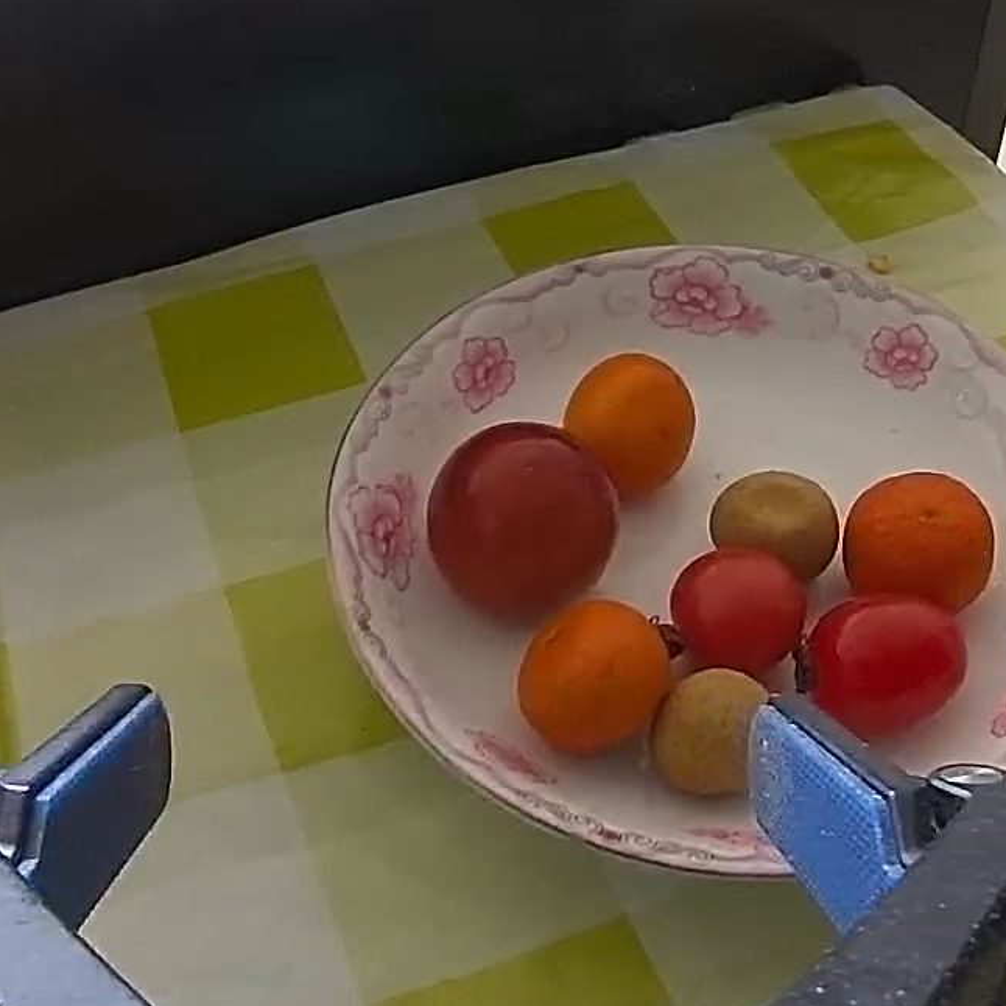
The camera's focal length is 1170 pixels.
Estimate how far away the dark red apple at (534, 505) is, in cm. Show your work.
Real span ≈ 4.2 cm
Edges: (453, 593), (585, 450)
Span in the image = √((585 - 453)² + (593 - 450)²) = 195 px
Depth = focal length · real span / span in the image = 1170 · 4.2 / 195 = 25.2 cm
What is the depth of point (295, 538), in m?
0.294
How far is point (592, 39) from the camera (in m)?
0.378
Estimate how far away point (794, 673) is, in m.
0.242
